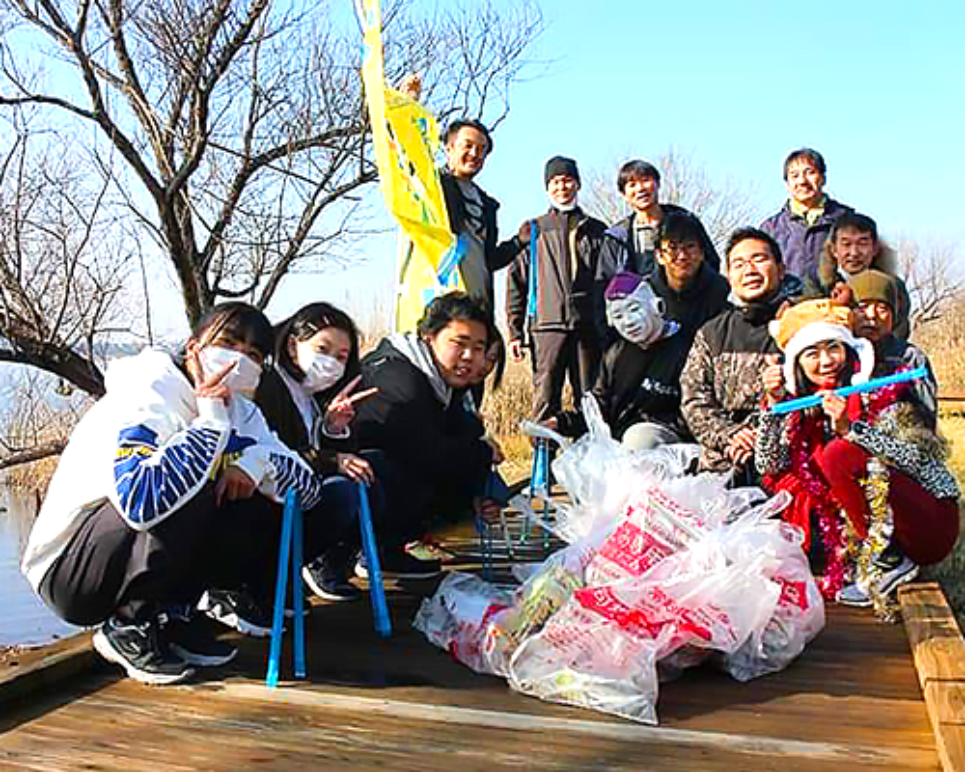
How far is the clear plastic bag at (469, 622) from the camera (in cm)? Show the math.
Edges: (448, 573), (500, 674)
True size ≈ 32.3 cm
Size in the image = √((500 - 448)² + (674 - 573)²) = 114 px
Focal length ≈ 1040 px
Depth = focal length × true size / size in the image = 1040 × 32.3 / 114 = 294.7 cm
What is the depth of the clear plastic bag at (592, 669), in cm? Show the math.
Edges: (510, 660), (658, 694)
True size ≈ 36.4 cm
Size in the image = √((658 - 510)² + (694 - 660)²) = 152 px
Depth = focal length × true size / size in the image = 1040 × 36.4 / 152 = 249.1 cm
